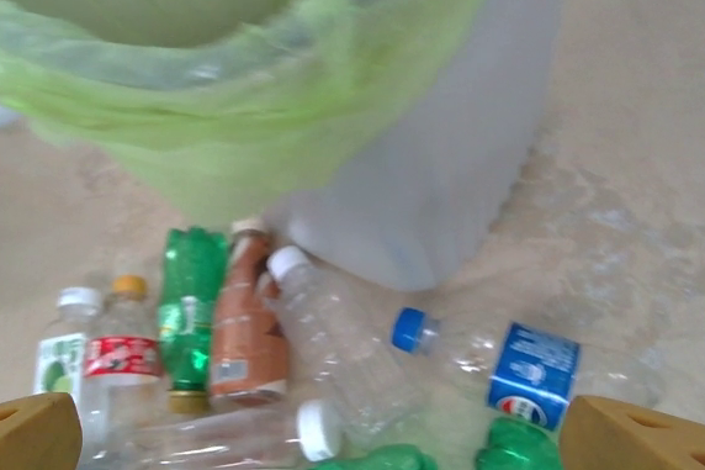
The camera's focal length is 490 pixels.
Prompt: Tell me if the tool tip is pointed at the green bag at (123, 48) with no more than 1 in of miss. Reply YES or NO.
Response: NO

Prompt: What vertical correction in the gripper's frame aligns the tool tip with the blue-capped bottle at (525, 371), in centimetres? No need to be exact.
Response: Down: 12 cm

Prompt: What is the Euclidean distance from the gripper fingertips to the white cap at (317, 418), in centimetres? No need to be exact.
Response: 25 cm

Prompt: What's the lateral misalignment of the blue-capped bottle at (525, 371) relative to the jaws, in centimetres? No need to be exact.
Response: Right: 12 cm

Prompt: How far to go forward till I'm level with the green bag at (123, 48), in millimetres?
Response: 66 mm

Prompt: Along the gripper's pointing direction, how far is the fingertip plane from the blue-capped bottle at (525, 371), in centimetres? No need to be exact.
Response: 15 cm

